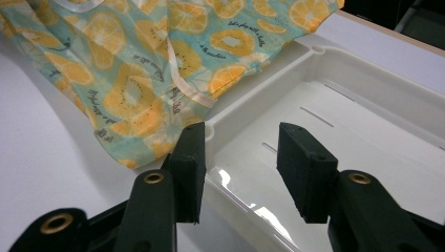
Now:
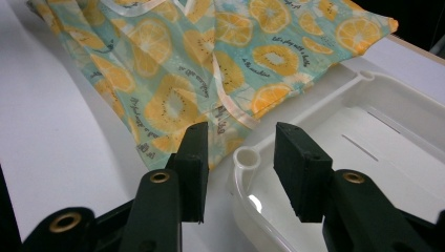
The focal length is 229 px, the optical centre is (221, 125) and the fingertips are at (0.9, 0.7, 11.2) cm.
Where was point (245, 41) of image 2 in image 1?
[201, 28]
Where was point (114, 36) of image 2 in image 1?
[70, 33]
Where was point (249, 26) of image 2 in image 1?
[204, 14]
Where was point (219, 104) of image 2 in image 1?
[173, 86]
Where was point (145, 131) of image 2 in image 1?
[103, 119]
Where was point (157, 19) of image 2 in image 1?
[109, 12]
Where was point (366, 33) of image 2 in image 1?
[316, 10]
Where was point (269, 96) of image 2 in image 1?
[225, 76]
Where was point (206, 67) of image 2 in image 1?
[160, 54]
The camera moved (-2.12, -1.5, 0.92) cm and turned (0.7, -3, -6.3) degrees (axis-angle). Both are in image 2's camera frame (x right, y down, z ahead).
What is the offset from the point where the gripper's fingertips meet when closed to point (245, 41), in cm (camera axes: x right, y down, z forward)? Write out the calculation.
Same point in image 1: (201, 28)
Lens distortion: small
Without the rotation = (201, 28) rotated by (-0.7, 3, 6.3) degrees = (224, 31)
Parallax in x = 224 − 245 = -21 px
Pixels from centre = 224 − 221 = 3 px
Depth = (focal length × move right − pixels from centre × move ahead) ÷ parallax = (229 × (-2.12) − 3 × 0.92) ÷ (-21) = (-485.48 − 2.76) ÷ (-21) = -488.24 ÷ (-21) = 23.2 cm
Right of the camera ≈ 2.3 cm
Down from the camera ≈ -8.6 cm
From the fingertips = (right, down, depth) − fingertips = (2.3, -8.6, 23.2) − (0.9, 0.7, 11.2) = (1.4, -9.3, 12.0) cm
Would the fingertips close on that exact spot? no
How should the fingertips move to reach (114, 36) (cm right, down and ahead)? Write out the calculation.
Same point in image 1: (70, 33)
Lens distortion: small, but the shift is too small to rely on once the turn is undone
Estimated depth ≈ 21.0 cm
Right of the camera ≈ -9.9 cm
Down from the camera ≈ -8.3 cm
From the fingertips = (right, down, depth) − fingertips = (-9.9, -8.3, 21.0) − (0.9, 0.7, 11.2) = (-10.8, -9.0, 9.8) cm
Would the fingertips close on that exact spot? no
